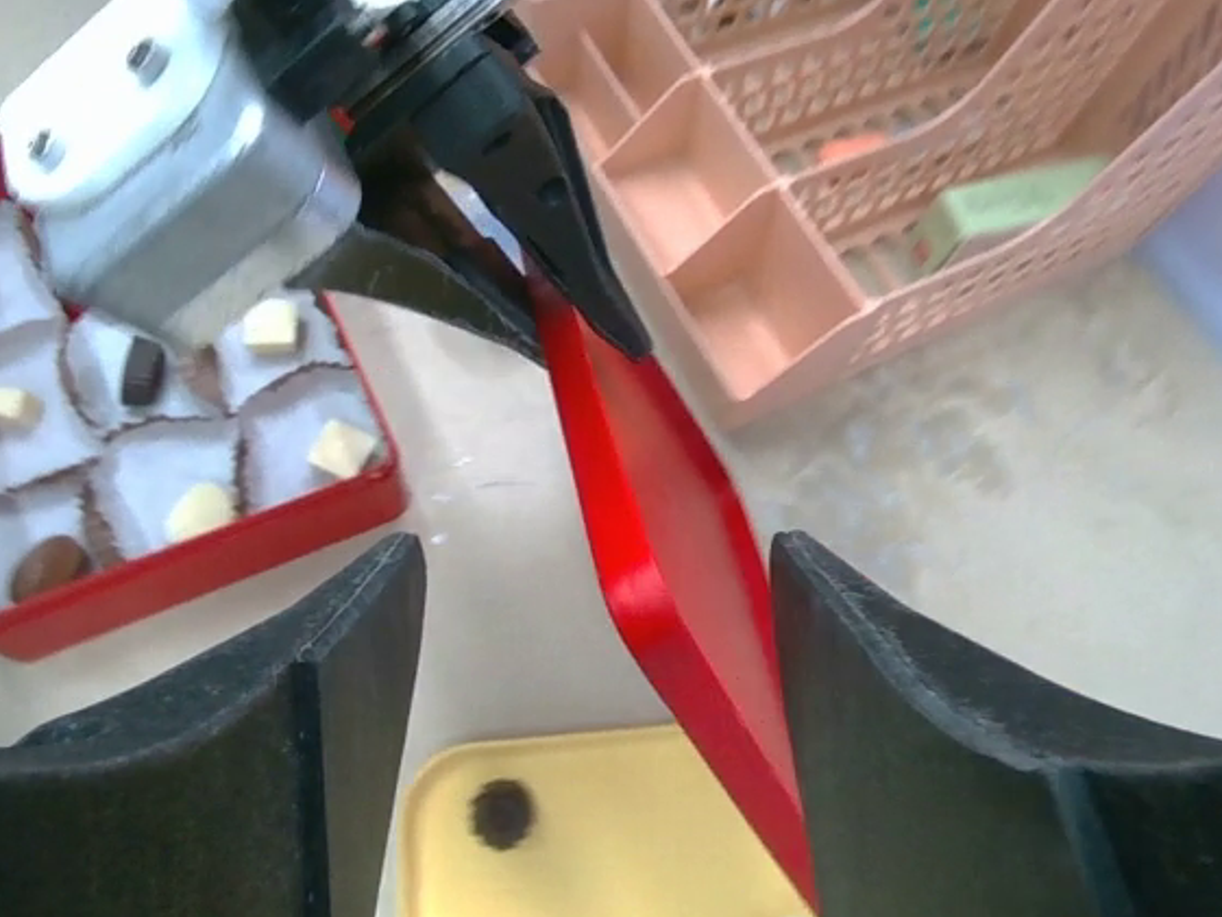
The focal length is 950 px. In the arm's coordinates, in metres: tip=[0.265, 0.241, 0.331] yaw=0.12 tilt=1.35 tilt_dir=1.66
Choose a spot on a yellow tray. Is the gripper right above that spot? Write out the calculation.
Yellow tray: pixel (637, 876)
Going straight down, the gripper lands at: (513, 780)
Offset right in the picture ≈ 0.058 m
Offset up in the picture ≈ -0.040 m
Picture right, in the arm's axes = (cos(yaw), sin(yaw)) = (cos(0.12), sin(0.12)) = (0.993, 0.120)
Picture up, in the arm's axes = (-sin(yaw), cos(yaw)) = (-0.120, 0.993)
Move = offset right × picture right + offset up × picture up = 0.058 × (0.993, 0.120) + (-0.040) × (-0.120, 0.993) = (0.062, -0.033) m
Goal = tip + move = (0.265, 0.241) + (0.062, -0.033) = (0.327, 0.208) m
Length of the move = √(0.062² + (-0.033)²) = 0.070 m
Lined up (within 0.02 m)? 0.070 ≥ 0.02, so no
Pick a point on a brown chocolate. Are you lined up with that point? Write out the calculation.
Brown chocolate: pixel (59, 565)
Going straight down, the gripper lands at: (513, 780)
Offset right in the picture ≈ -0.211 m
Offset up in the picture ≈ 0.087 m
Picture right, in the arm's axes = (cos(yaw), sin(yaw)) = (cos(0.12), sin(0.12)) = (0.993, 0.120)
Picture up, in the arm's axes = (-sin(yaw), cos(yaw)) = (-0.120, 0.993)
Move = offset right × picture right + offset up × picture up = -0.211 × (0.993, 0.120) + 0.087 × (-0.120, 0.993) = (-0.220, 0.061) m
Goal = tip + move = (0.265, 0.241) + (-0.220, 0.061) = (0.045, 0.302) m
Length of the move = √((-0.220)² + 0.061²) = 0.228 m
Lined up (within 0.02 m)? 0.228 ≥ 0.02, so no
